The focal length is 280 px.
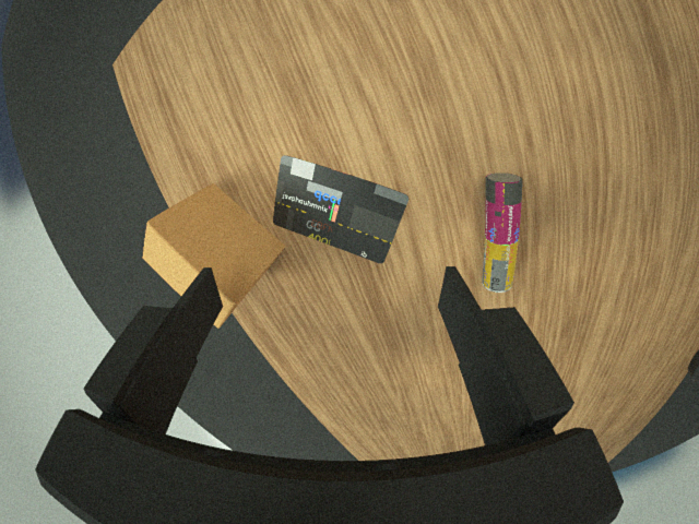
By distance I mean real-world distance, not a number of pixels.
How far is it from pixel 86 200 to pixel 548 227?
2.456 m

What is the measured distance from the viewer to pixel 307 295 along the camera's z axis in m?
0.229

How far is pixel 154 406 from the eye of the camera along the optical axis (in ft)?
0.205

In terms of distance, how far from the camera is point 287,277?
225 millimetres

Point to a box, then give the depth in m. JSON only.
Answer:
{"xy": [210, 243], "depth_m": 0.162}

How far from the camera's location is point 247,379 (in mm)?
1868

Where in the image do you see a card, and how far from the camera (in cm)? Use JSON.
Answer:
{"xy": [338, 209], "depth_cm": 17.7}

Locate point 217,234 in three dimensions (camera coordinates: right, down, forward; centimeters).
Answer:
(-8.8, -1.9, 17.0)

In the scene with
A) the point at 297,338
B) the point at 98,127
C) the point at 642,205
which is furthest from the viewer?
the point at 98,127

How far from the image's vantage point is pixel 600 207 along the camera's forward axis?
0.401 feet

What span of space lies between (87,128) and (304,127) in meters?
1.936

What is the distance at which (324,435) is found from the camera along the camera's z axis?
2112 mm

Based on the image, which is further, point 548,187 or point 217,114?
point 217,114

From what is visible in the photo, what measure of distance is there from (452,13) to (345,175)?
0.381 ft

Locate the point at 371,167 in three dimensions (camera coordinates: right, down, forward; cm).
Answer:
(1.3, -5.6, 15.7)

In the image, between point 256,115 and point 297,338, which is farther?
point 297,338

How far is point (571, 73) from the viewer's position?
0.295 ft

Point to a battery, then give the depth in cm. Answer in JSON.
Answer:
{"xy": [501, 230], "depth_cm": 13.4}

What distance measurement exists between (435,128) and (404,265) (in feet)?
0.306

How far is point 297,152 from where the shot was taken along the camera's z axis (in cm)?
16.3
